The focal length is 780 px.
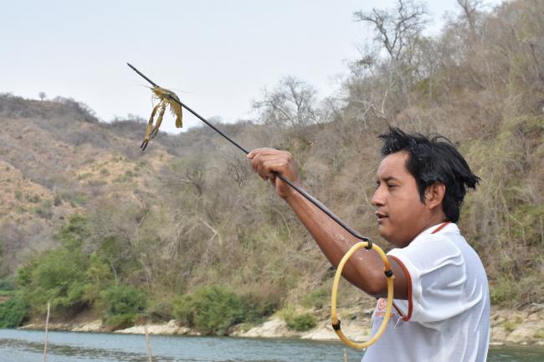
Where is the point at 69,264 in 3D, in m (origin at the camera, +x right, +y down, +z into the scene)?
(-13.78, 5.68, 53.25)

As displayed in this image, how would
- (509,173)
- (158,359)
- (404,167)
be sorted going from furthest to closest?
(509,173)
(158,359)
(404,167)

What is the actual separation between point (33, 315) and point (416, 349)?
5619 centimetres

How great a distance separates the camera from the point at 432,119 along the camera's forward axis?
134ft

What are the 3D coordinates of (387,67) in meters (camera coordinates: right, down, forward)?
(7.42, -7.29, 50.22)

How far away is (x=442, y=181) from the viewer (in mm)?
2408

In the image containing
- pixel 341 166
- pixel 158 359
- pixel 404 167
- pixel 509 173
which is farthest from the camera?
pixel 341 166

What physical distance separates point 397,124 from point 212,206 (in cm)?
1353

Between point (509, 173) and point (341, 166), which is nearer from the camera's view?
point (509, 173)

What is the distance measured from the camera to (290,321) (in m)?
36.3

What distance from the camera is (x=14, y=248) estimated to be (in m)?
77.8

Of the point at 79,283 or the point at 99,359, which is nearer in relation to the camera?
the point at 99,359

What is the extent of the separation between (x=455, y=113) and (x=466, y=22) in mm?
11178

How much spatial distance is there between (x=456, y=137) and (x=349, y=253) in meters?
37.9

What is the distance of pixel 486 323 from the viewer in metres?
2.30

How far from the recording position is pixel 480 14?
49125mm

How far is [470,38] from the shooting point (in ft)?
156

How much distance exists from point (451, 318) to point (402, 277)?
232 mm

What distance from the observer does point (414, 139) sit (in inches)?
97.1

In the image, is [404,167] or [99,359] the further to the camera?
[99,359]

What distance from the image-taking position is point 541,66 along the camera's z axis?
39.1 m

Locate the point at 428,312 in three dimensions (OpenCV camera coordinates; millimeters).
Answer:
(422, 355, 2119)

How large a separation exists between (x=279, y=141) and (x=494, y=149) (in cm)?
1825
